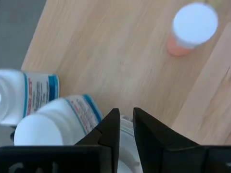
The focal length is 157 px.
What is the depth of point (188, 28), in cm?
9.7
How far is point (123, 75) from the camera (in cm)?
17.0
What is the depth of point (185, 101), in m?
0.293
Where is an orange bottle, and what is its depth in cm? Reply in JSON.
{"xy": [192, 29], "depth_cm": 9.7}
